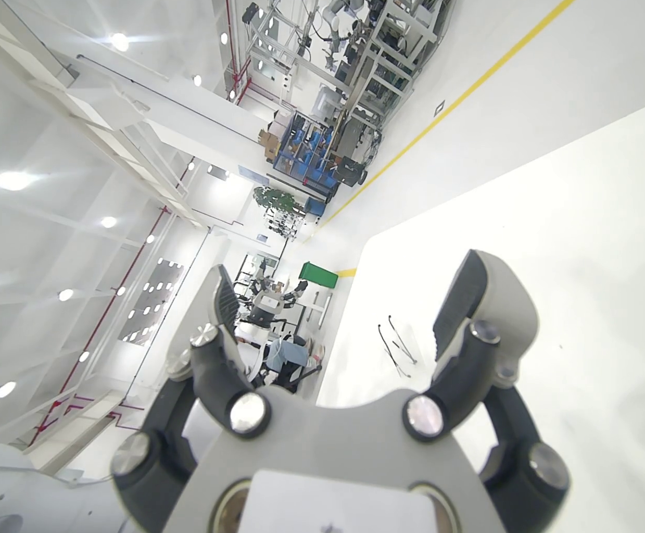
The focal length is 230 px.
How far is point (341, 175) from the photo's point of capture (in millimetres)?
3919

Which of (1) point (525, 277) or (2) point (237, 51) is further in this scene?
(2) point (237, 51)

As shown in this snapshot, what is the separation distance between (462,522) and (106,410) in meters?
7.734

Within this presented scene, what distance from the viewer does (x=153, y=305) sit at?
5.967 meters

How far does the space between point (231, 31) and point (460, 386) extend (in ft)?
23.413

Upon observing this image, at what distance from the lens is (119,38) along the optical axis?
3.148m

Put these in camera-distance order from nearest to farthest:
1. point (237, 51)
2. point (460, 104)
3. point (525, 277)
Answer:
point (525, 277) → point (460, 104) → point (237, 51)

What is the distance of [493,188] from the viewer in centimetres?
35.7

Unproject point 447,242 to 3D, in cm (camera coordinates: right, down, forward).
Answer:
(24.1, -4.8, 42.4)

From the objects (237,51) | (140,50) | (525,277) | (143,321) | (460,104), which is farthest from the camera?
(143,321)

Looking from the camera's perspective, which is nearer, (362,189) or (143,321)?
(362,189)

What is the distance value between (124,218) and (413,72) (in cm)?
600.4

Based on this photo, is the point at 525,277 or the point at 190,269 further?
the point at 190,269

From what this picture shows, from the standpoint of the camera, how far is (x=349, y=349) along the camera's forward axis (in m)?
0.642

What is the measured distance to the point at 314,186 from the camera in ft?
16.610

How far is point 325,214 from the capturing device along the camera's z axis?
5358 mm

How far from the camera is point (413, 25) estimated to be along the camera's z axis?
2.591m

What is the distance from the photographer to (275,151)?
4.423 metres

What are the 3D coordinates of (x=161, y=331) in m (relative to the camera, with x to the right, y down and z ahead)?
(-3.823, 1.520, 6.002)

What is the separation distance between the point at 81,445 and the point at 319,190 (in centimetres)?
678.9

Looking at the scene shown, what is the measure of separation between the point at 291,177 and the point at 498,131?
403.5 centimetres

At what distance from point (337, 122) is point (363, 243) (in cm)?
249.5

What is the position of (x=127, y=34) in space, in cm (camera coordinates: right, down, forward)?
(-272.4, -326.8, 320.2)
